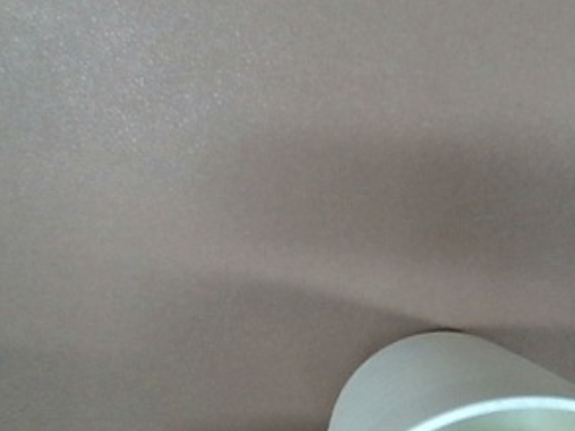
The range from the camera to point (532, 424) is 198 mm.
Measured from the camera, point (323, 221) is 198 mm away.
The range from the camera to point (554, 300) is 195 mm.
